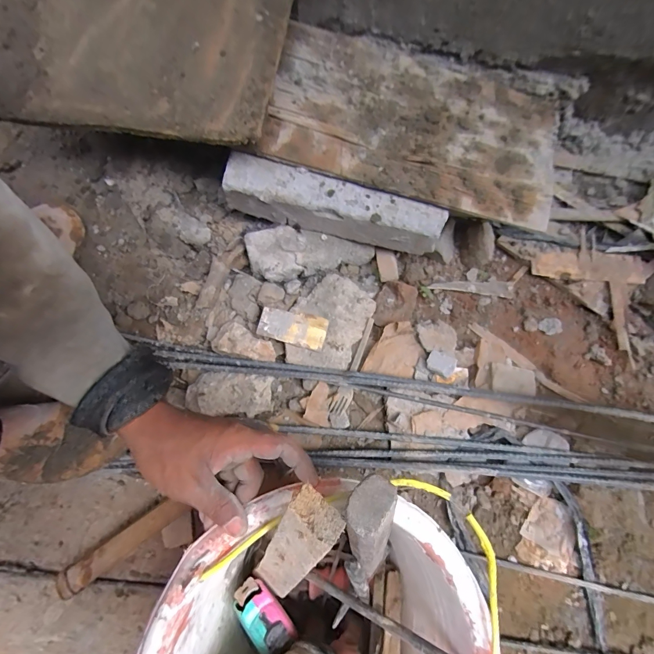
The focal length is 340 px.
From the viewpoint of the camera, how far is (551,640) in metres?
0.454

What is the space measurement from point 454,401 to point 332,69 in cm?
50.2

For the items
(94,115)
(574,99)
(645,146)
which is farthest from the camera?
(645,146)

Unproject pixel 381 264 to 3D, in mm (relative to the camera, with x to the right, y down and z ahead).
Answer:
(89, -101, 544)

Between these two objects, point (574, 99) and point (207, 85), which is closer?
point (207, 85)

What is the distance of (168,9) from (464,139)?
41.6 centimetres

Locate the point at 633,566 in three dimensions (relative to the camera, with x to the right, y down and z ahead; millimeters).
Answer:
(429, 334, 470)

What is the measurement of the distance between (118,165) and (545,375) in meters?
0.749

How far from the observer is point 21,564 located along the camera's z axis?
438mm

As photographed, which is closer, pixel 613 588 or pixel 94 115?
pixel 94 115

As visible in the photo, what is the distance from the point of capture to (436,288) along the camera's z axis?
21.99 inches

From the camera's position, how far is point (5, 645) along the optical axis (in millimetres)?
419

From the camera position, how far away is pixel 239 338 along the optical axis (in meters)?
0.489

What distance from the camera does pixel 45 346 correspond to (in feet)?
0.808

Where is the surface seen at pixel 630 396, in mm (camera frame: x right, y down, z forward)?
(487, 111, 540)

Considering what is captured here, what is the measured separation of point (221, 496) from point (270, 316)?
268mm

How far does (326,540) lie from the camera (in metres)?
0.197

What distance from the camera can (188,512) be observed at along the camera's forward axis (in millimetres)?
452

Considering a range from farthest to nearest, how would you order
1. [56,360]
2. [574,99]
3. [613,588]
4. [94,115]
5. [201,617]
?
[574,99], [613,588], [94,115], [201,617], [56,360]

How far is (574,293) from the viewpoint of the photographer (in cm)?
56.3

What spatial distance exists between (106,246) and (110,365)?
1.109ft

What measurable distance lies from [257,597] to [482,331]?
0.473 meters
